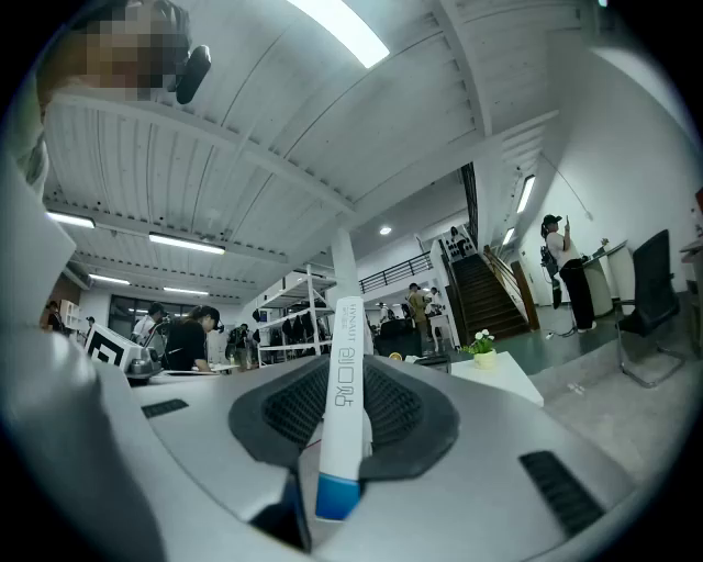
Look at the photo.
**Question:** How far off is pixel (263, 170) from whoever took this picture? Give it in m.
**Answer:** 1.63 metres.

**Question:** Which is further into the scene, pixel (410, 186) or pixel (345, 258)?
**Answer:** Pixel (345, 258).

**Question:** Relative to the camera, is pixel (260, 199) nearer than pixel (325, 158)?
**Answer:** Nope.

